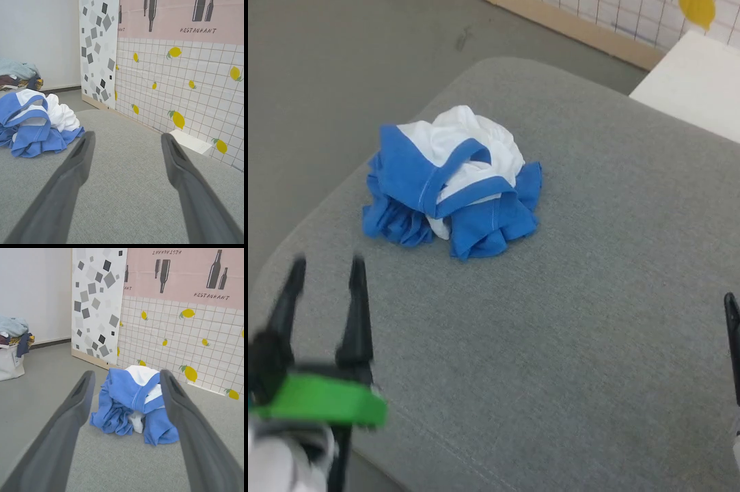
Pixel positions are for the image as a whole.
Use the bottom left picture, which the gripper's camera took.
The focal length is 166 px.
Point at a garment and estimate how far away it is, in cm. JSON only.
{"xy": [135, 407], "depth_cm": 30.7}
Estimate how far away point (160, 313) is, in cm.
103.3
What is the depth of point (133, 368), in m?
0.352
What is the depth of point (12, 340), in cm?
109.4
